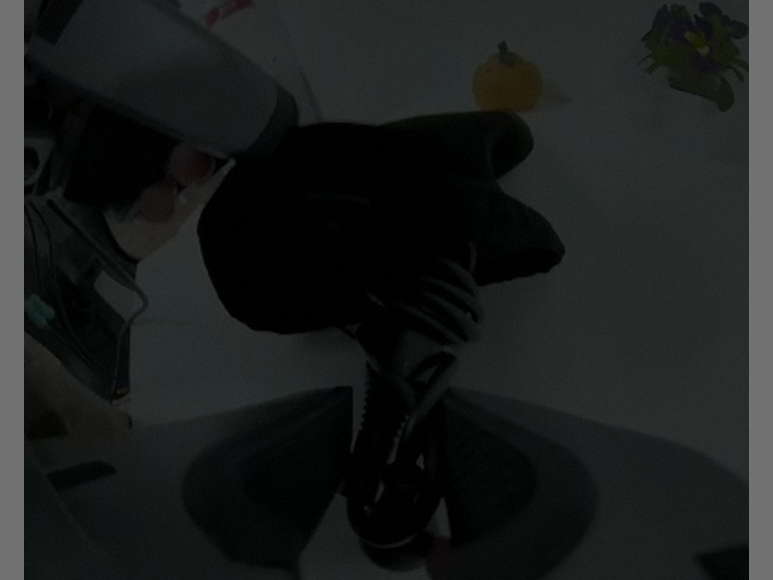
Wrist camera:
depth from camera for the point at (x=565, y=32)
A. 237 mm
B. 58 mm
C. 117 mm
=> A.
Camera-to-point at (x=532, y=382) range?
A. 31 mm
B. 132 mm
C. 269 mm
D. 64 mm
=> B.
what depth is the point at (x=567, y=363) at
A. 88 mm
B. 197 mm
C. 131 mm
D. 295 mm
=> C.
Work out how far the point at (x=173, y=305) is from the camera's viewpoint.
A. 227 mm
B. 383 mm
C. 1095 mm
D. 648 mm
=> A.
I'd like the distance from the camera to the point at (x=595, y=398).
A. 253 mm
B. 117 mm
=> B.
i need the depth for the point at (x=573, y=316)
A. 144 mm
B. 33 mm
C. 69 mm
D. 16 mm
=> A.
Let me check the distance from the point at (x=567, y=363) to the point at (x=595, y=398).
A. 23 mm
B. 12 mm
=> A.
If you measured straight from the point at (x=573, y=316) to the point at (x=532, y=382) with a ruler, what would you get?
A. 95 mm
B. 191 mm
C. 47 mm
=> C.
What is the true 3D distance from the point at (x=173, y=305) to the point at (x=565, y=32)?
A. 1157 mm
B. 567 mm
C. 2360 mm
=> B.
